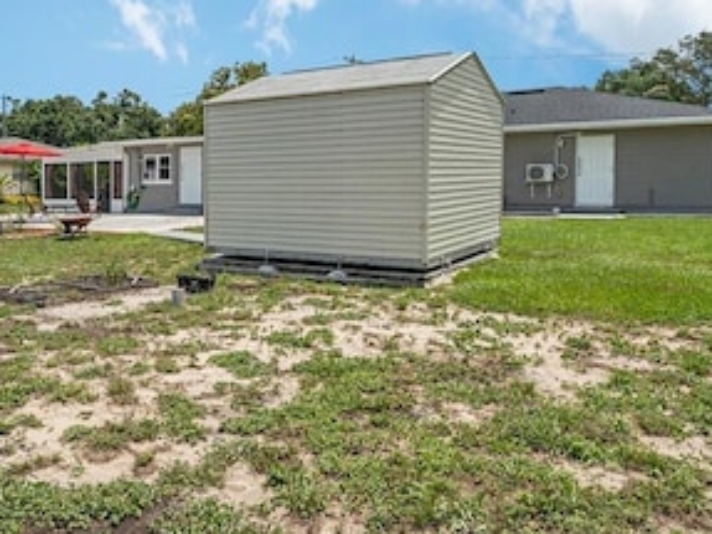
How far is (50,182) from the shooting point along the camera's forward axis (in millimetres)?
24054

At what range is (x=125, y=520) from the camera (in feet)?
8.97

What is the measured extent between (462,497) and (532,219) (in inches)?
578

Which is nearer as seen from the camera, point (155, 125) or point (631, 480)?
point (631, 480)

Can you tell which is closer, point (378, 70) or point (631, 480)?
point (631, 480)

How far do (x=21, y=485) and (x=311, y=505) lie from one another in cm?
133

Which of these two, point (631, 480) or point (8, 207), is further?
point (8, 207)

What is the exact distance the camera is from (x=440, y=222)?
8750 millimetres

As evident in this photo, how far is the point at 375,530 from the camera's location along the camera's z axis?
2.81 metres

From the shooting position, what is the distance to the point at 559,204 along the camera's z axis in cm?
1977

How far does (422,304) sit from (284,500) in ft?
14.6

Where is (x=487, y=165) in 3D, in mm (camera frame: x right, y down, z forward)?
(1957, -1637, 10563)

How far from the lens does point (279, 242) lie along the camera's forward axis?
9.29 m

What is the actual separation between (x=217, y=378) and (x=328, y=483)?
1.68 metres

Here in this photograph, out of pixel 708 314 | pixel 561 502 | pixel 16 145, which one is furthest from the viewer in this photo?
pixel 16 145

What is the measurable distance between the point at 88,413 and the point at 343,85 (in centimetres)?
607

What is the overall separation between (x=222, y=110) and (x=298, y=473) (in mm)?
7175

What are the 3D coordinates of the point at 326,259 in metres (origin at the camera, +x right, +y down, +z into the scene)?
(-0.46, -0.13, 8.99)

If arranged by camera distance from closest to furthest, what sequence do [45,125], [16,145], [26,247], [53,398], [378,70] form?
[53,398]
[378,70]
[26,247]
[16,145]
[45,125]

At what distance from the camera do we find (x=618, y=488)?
3.34m

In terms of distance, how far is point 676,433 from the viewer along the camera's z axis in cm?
401

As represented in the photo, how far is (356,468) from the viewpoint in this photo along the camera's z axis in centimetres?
331

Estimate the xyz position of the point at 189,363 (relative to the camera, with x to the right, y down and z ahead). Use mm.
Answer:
(-1279, 717, 4908)
